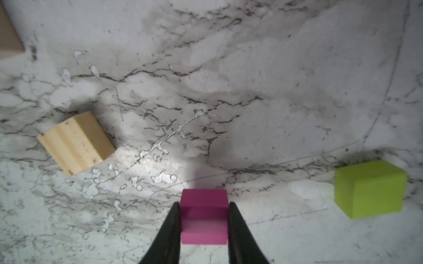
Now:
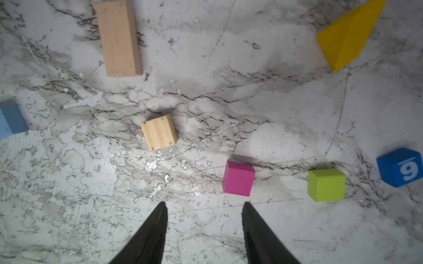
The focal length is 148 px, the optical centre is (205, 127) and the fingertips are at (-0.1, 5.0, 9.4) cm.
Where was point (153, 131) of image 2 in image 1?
[62, 146]
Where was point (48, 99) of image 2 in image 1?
out of view
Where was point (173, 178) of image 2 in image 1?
[126, 204]
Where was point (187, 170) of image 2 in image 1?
[143, 191]
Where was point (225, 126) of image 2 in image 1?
[185, 117]
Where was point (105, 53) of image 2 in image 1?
out of view
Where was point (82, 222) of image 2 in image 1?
out of view
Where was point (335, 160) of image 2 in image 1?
[382, 147]
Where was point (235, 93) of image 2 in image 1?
[192, 56]
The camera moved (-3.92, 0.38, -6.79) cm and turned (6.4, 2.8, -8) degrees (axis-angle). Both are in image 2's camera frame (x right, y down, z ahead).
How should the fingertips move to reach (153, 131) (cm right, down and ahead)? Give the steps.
Same point in image 1: (62, 146)
Lens distortion: small
Without the rotation = (62, 146) rotated by (-6.4, -2.8, 8) degrees = (43, 142)
Disparity in x = 43 − 153 = -110 px
Pixels from centre = 43 − 205 = -162 px
Depth = (focal length × move right − pixels from centre × move ahead) ÷ disparity = (148 × (-3.92) − (-162) × (-6.79)) ÷ (-110) = (-580.16 − 1099.98) ÷ (-110) = -1680.14 ÷ (-110) = 15.3 cm
Right of the camera = (x − centre x) × depth ÷ focal length = (153 − 205) × 15.3 ÷ 148 = -5.4 cm
Down from the camera = (y − centre y) × depth ÷ focal length = (131 − 127) × 15.3 ÷ 148 = 0.4 cm
From the fingertips = (right, down, depth) − fingertips = (-5.4, 0.4, 15.3) − (-0.1, 5.0, 9.4) = (-5.3, -4.6, 5.9) cm
Between the fingers? no
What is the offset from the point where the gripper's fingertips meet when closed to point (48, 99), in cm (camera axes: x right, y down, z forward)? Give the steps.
Same point in image 1: out of view, so can't triangulate
Depth ≈ 16.2 cm
Right of the camera ≈ -17.2 cm
Down from the camera ≈ -2.8 cm
From the fingertips = (right, down, depth) − fingertips = (-17.2, -2.8, 16.2) − (-0.1, 5.0, 9.4) = (-17.1, -7.8, 6.8) cm
Between the fingers? no
